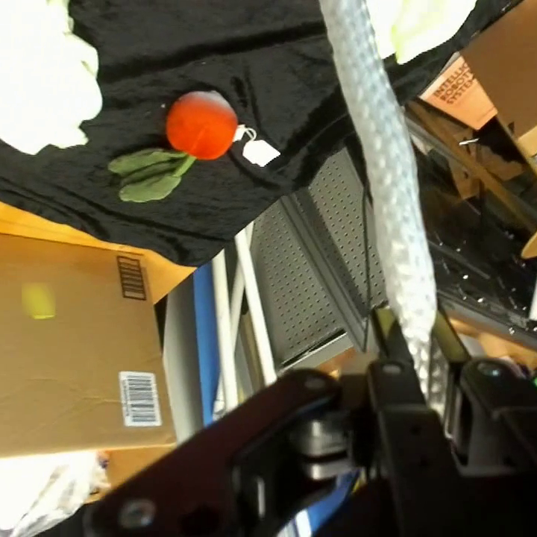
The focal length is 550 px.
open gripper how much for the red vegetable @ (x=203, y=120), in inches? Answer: 3.1 inches
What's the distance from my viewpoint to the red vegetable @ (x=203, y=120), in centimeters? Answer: 61.1 centimeters
